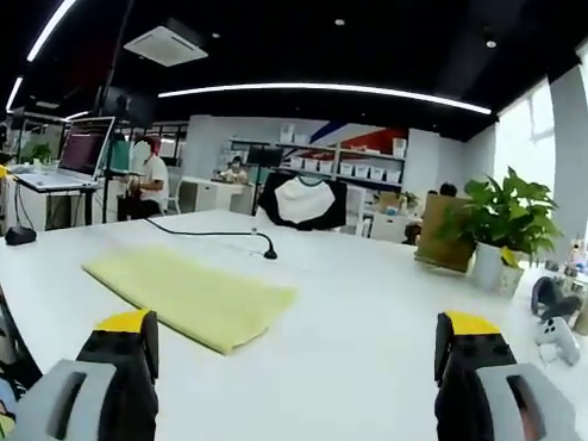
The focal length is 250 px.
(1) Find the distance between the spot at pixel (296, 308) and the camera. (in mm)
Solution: 423
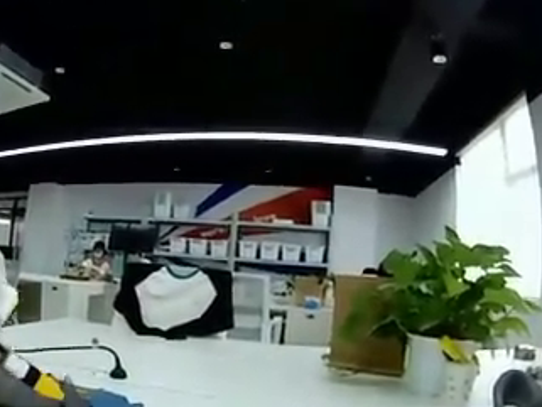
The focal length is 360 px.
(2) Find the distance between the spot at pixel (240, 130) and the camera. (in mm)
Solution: 4153
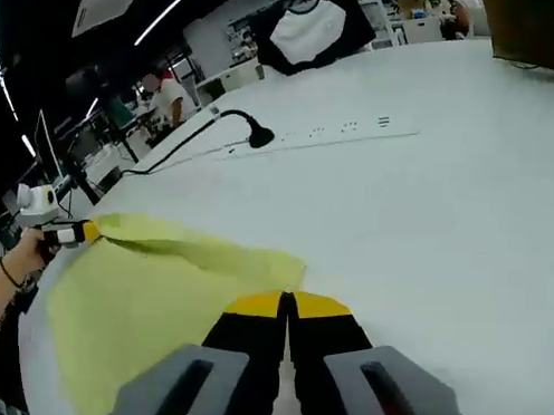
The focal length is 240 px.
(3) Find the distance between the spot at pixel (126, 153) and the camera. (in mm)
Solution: 1751
